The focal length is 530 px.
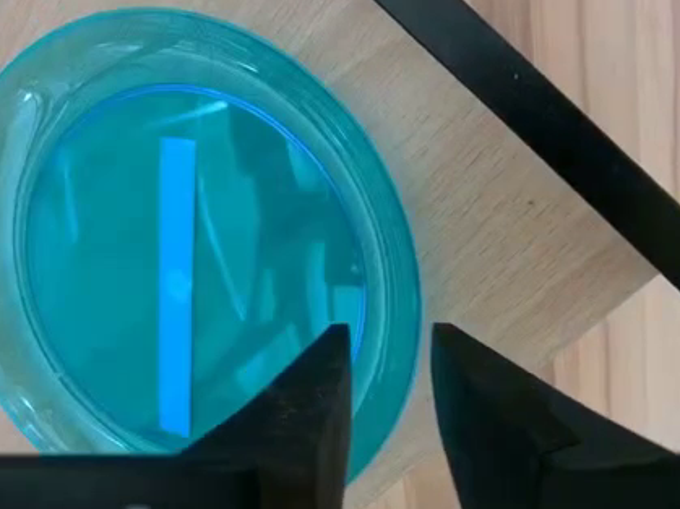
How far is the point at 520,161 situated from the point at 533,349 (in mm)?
52

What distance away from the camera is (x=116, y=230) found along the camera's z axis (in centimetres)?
17.0

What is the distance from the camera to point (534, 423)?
0.06 meters

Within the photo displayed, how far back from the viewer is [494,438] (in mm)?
71

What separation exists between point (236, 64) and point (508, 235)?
0.09 meters

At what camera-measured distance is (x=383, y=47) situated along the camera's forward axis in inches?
5.44

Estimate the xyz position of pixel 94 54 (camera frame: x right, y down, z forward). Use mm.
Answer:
(-71, -58, 153)

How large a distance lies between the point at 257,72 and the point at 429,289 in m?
0.08

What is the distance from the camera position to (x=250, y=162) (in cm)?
15.2

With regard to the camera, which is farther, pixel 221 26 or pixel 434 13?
pixel 221 26

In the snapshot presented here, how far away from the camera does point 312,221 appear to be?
0.15m

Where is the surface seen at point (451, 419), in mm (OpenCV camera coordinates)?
(19, 28, 90)

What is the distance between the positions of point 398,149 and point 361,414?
0.08 meters

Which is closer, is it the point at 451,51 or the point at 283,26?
the point at 451,51

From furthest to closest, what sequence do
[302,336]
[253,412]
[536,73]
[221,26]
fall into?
[302,336]
[221,26]
[536,73]
[253,412]

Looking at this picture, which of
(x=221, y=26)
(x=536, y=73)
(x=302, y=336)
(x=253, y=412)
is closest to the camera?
(x=253, y=412)

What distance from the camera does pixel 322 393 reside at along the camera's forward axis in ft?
0.24

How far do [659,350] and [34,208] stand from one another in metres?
0.29

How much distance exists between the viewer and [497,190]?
0.14 m

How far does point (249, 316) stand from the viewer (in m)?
0.16

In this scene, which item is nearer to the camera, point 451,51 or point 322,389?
point 322,389

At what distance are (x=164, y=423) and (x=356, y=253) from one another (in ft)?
0.31

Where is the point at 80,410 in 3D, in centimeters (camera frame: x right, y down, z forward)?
(-9.3, 5.6, 18.9)
